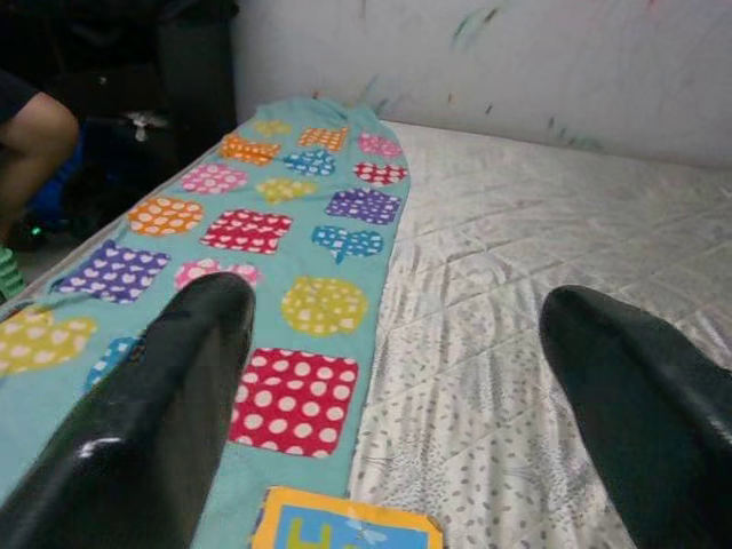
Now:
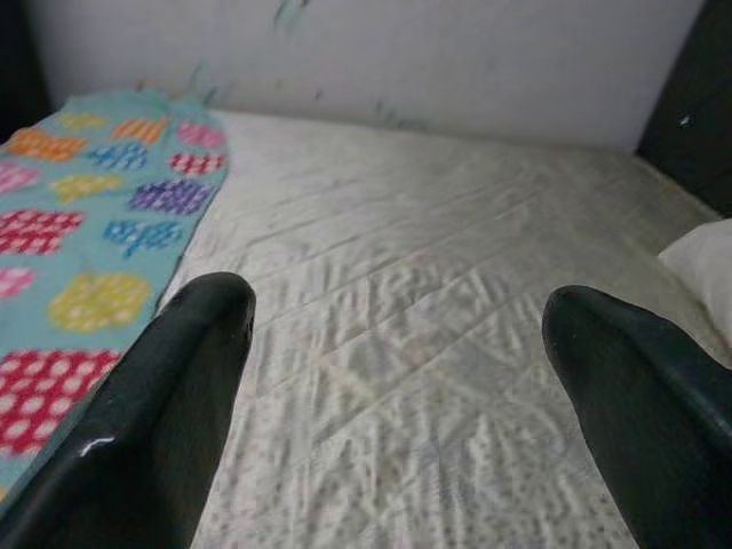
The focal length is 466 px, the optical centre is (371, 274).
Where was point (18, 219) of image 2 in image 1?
[237, 217]
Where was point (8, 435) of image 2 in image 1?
[271, 431]
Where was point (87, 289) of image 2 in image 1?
[309, 293]
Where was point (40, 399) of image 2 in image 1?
[292, 400]
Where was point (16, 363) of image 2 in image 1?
[263, 360]
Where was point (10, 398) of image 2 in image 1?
[266, 395]
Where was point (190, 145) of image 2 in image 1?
[371, 155]
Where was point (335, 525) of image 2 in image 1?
out of view
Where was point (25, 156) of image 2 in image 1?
[233, 158]
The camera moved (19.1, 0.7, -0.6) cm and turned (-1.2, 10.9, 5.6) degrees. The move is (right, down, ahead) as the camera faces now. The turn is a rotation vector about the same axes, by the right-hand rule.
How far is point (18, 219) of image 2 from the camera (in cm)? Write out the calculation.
Match in image 1: (237, 217)
Lens distortion: small
With the camera's turn undone = (237, 217) rotated by (1.2, -10.9, -5.6) degrees = (128, 221)
Parallax in x = 128 - 18 = 110 px
Pixels from centre = 128 - 371 = -243 px
Depth = (focal length * move right - pixels from centre * move ahead) / parallax = (466 * 19.1 - (-243) * (-0.6)) / 110 = (8900.6 - 145.8) / 110 = 8754.8 / 110 = 79.6 cm
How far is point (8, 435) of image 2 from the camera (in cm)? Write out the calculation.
Match in image 1: (271, 431)
Lens distortion: small
With the camera's turn undone = (271, 431) rotated by (1.2, -10.9, -5.6) degrees = (191, 443)
Parallax in x = 191 - 8 = 183 px
Pixels from centre = 191 - 371 = -180 px
Depth = (focal length * move right - pixels from centre * move ahead) / parallax = (466 * 19.1 - (-180) * (-0.6)) / 183 = (8900.6 - 108) / 183 = 8792.6 / 183 = 48.0 cm
